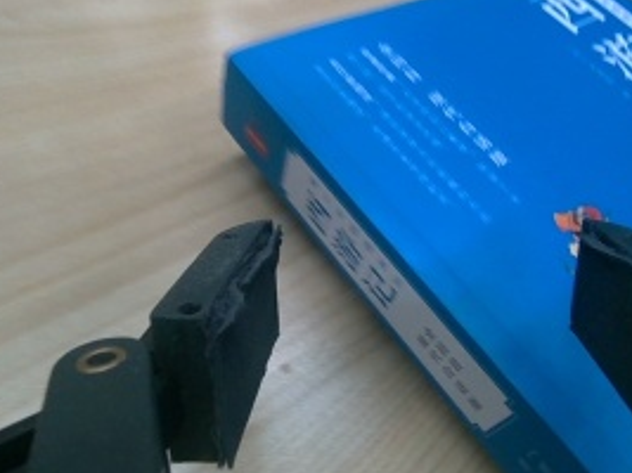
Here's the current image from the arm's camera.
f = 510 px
**Question:** Which of point (x=74, y=341) or point (x=192, y=393) is the shorter distance from the camera? Return JSON.
**Answer:** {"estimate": "point (x=192, y=393)"}

**Question:** Which of point (x=301, y=86) or point (x=576, y=469) is the shorter distance from the camera? Return JSON.
**Answer:** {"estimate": "point (x=576, y=469)"}

**Question:** Which of point (x=512, y=346) or point (x=126, y=244) is the shorter distance from the camera? Return JSON.
**Answer:** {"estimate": "point (x=512, y=346)"}

**Question:** What's the camera depth reading for point (x=585, y=88)? (Unit: metres) Round it. Return JSON.
**Answer:** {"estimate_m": 0.16}

**Question:** Please compute the straight-line distance between point (x=301, y=86) and point (x=576, y=469). (Unit: metres) Round it. Return JSON.
**Answer:** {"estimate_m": 0.11}

